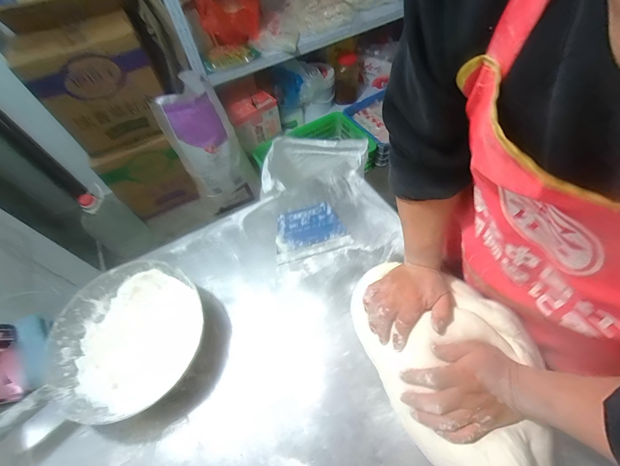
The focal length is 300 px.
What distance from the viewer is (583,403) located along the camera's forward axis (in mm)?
329

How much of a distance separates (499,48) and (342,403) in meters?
0.50

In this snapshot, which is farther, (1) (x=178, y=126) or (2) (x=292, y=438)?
(1) (x=178, y=126)

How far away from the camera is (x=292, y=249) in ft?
2.10

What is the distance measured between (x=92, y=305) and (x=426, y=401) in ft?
1.92

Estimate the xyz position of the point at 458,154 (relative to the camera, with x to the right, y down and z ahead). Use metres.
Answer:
(0.178, -0.094, 0.357)

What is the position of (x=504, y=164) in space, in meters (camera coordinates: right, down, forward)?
(0.142, -0.050, 0.217)

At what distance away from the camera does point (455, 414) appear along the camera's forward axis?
38.8 centimetres

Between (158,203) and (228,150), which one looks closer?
(228,150)

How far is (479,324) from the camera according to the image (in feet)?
1.44

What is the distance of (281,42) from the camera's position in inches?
55.54

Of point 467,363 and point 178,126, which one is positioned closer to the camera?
point 467,363

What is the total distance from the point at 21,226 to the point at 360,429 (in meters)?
0.87

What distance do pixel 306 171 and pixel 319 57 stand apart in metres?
1.10

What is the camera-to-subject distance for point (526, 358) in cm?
43.3

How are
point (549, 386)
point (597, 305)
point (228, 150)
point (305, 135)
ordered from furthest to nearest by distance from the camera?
point (305, 135)
point (228, 150)
point (549, 386)
point (597, 305)

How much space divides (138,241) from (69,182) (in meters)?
0.41

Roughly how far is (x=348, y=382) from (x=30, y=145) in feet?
5.37

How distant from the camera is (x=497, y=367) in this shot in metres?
0.41

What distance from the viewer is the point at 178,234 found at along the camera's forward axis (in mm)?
1722

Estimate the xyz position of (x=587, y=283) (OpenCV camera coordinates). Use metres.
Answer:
(0.240, 0.044, 0.257)

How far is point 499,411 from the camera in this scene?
393 mm

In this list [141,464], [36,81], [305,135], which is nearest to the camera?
[141,464]
